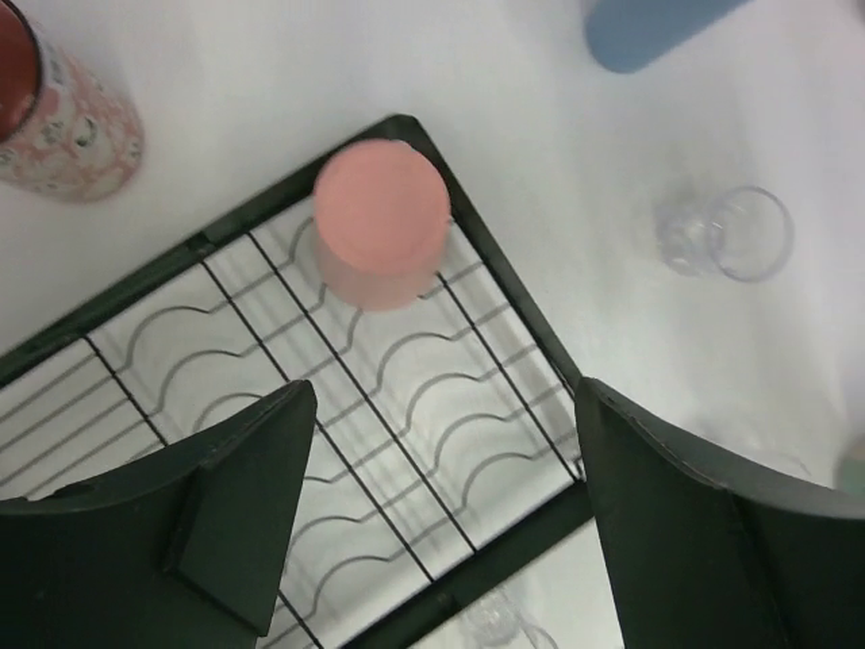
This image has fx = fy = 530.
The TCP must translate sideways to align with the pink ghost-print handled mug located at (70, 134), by 20.1 cm left.
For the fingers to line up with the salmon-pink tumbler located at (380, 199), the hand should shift 2.8 cm left.
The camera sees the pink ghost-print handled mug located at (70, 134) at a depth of 28.1 cm.
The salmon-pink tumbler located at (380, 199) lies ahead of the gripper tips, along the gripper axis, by 11.0 cm.
